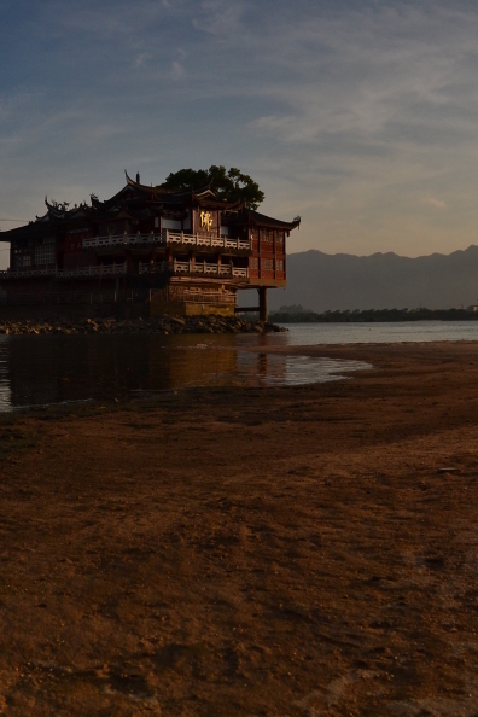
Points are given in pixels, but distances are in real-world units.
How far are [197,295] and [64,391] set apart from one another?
140ft

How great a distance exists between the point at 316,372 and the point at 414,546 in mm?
15825

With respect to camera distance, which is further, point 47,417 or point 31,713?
point 47,417

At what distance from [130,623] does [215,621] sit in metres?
0.49

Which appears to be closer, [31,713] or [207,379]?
[31,713]

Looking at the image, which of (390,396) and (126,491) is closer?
(126,491)

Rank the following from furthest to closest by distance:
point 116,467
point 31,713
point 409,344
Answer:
point 409,344
point 116,467
point 31,713

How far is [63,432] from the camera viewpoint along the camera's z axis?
35.8 ft

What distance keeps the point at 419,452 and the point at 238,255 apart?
55.7 meters

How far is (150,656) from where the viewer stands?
13.2 feet

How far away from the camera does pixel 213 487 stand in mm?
7704

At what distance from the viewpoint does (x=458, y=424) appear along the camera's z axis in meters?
11.8

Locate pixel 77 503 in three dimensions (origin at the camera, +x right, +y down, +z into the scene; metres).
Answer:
(-1.53, 1.37, 7.03)

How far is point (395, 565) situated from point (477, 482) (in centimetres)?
273

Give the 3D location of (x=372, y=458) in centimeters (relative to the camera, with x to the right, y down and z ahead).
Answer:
(158, 117, 913)

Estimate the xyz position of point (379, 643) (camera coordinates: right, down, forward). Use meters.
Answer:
(0.74, 1.52, 4.19)

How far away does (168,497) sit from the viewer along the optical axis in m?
7.26

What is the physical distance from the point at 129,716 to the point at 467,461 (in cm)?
620

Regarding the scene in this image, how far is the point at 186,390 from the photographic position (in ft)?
54.0

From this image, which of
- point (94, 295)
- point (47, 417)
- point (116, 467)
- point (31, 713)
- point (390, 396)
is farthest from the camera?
point (94, 295)

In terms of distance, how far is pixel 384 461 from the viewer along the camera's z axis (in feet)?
29.2

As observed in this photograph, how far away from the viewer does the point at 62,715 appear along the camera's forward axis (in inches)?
136

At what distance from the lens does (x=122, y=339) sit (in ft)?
139
